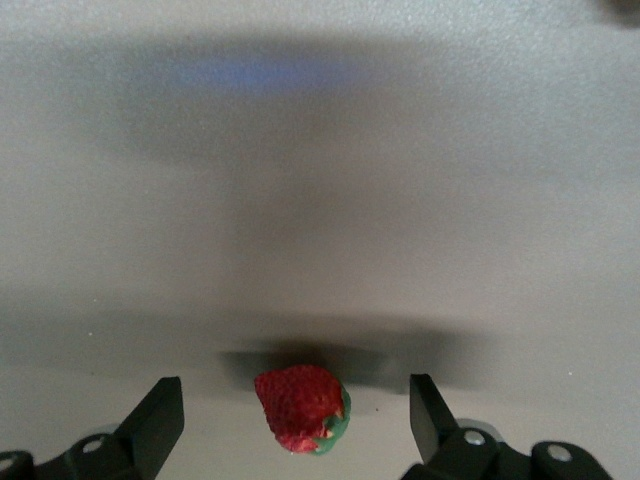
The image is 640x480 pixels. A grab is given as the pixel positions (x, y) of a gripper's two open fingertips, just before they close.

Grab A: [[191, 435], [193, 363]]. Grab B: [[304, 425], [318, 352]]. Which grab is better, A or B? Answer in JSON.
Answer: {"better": "B", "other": "misses"}

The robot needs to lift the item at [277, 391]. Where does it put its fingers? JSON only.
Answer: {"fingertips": [[253, 408], [343, 358]]}

